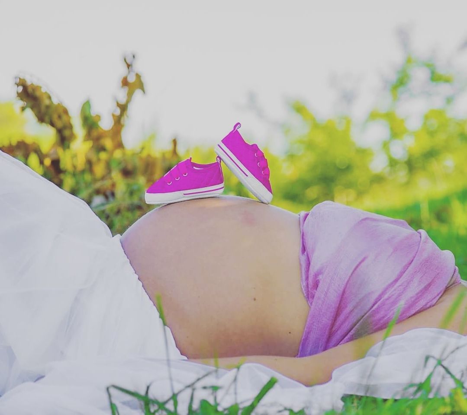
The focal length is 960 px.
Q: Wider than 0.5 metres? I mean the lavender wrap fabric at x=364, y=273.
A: nope
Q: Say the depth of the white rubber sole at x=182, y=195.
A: about 145.1 centimetres
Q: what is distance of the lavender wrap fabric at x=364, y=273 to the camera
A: about 131.9 centimetres
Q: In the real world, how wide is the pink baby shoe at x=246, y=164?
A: about 5.4 centimetres
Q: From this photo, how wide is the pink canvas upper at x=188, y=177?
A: about 4.5 centimetres
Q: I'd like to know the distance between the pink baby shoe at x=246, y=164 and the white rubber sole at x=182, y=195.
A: about 10.9 centimetres
